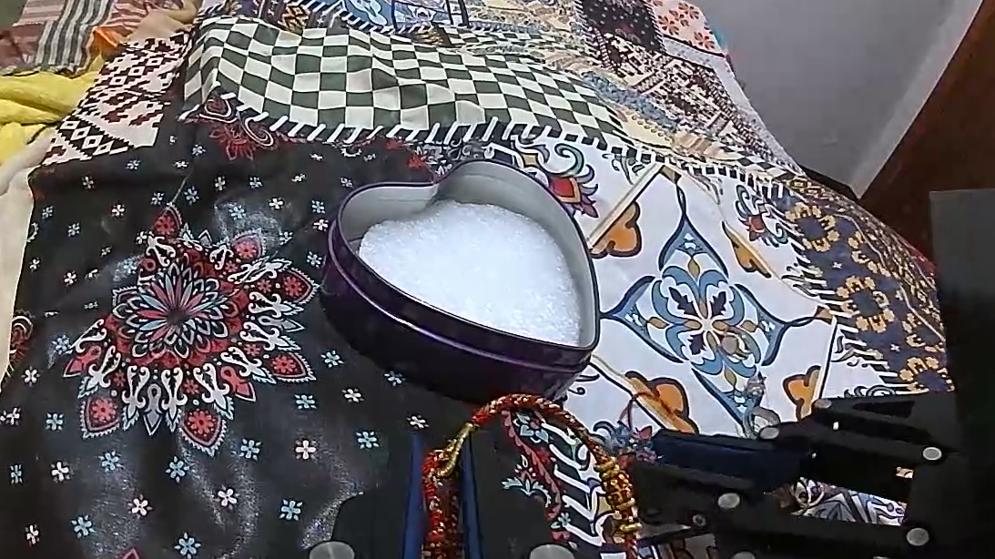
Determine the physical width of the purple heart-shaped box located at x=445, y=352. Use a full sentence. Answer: The width of the purple heart-shaped box located at x=445, y=352 is 10.0 cm.
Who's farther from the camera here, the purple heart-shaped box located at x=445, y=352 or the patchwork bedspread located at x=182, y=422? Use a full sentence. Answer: Between the patchwork bedspread located at x=182, y=422 and the purple heart-shaped box located at x=445, y=352, the one that lies farther from the camera is the purple heart-shaped box.
